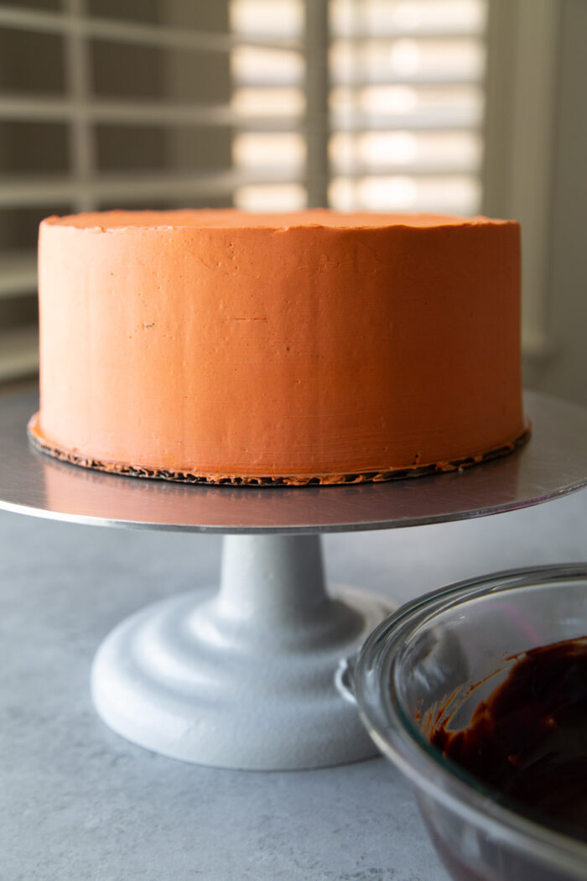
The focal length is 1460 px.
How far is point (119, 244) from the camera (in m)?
0.680
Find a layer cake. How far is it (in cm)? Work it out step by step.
Pixel: (279, 344)
Edges: (43, 344), (518, 344)
Apparent size = 518 - 43 = 475 px
Actual size: about 22.0 cm
Distance = focal length * actual size / apparent size = 1460 * 22.0 / 475 = 67.6 cm
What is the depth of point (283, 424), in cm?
66.8
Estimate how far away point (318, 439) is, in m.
0.669
